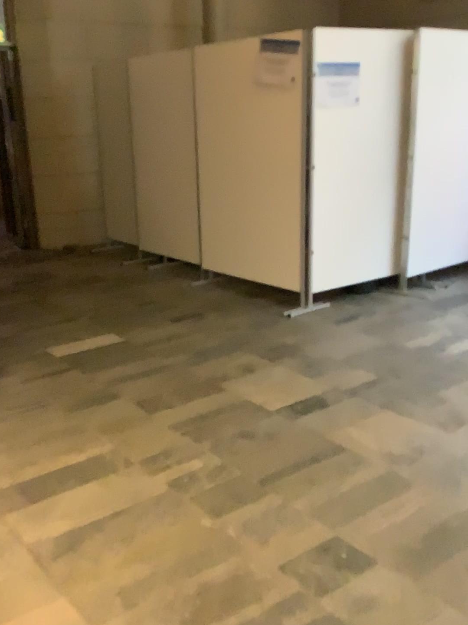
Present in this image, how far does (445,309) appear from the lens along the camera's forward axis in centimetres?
494

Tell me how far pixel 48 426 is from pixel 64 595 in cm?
128

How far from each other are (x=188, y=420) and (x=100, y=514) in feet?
2.90

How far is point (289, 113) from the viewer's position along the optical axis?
4.86 m

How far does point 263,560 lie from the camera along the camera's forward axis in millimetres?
2303

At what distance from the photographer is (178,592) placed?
2153 millimetres

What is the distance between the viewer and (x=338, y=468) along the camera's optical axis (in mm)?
2874

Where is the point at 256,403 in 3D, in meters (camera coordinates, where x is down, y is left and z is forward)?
(0.47, -0.12, 3.55)

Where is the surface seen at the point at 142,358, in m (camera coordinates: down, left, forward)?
(0.28, 0.56, 4.22)

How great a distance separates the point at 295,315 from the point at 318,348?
0.67m

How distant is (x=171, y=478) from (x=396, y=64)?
3.62m

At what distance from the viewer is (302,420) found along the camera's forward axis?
131 inches

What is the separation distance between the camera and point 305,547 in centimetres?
236

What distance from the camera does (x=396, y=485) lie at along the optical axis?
274cm

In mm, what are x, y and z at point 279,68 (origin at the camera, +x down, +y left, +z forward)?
(-1699, -315, 4818)

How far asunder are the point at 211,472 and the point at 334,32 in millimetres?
3251

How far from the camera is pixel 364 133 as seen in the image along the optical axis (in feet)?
16.5
